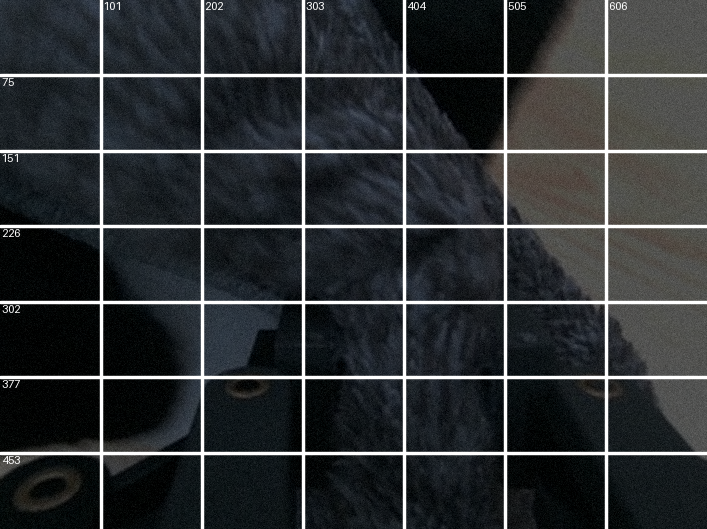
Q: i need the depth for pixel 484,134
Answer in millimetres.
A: 100 mm.
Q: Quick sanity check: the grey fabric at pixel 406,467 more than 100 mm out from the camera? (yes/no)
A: No.
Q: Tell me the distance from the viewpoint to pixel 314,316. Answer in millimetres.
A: 81 mm.
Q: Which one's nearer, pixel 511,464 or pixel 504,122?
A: Pixel 511,464.
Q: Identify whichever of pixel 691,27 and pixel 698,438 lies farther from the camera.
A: Pixel 691,27.
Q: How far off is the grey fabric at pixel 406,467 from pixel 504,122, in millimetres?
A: 66 mm.
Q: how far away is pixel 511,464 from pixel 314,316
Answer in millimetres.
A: 36 mm.
